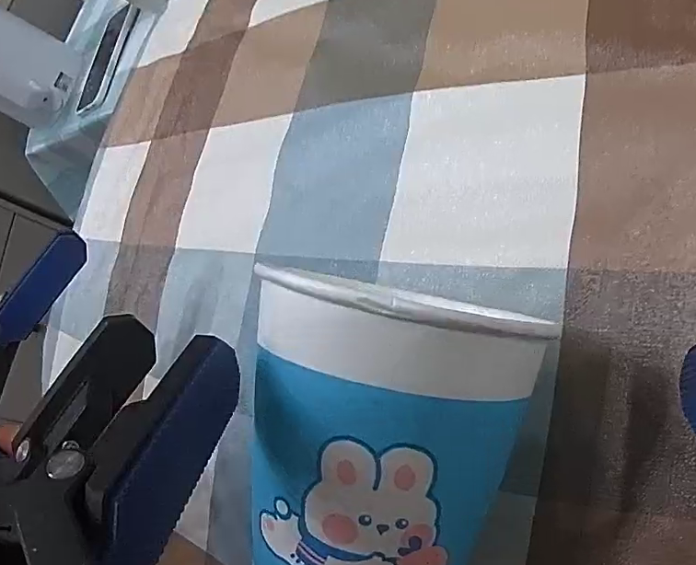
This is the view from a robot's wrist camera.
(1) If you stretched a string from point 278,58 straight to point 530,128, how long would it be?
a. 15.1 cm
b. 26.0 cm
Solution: a
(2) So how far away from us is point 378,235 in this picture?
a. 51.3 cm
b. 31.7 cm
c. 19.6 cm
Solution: c
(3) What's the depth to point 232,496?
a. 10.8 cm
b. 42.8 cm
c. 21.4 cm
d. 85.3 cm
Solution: c
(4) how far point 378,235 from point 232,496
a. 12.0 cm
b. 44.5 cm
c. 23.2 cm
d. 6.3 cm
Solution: a
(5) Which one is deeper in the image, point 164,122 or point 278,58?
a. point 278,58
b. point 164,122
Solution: b
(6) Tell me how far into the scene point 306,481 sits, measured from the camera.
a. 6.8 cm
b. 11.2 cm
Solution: b
